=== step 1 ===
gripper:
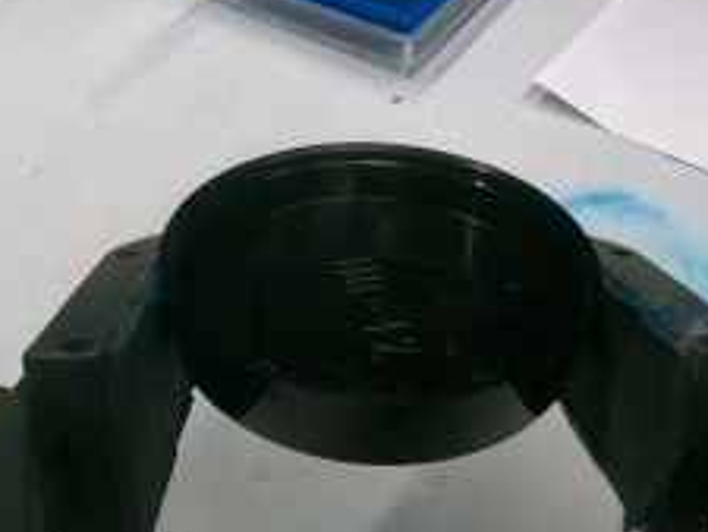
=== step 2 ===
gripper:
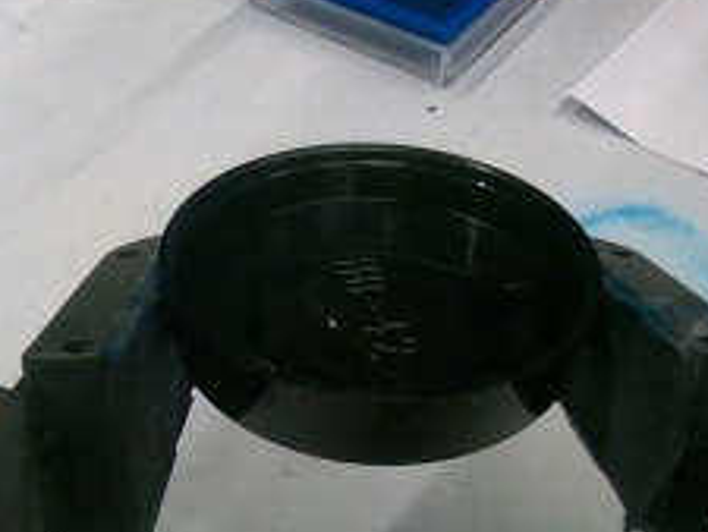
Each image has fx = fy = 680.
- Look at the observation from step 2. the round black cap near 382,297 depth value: 11.4 centimeters
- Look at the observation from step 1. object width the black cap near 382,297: 5.3 centimeters
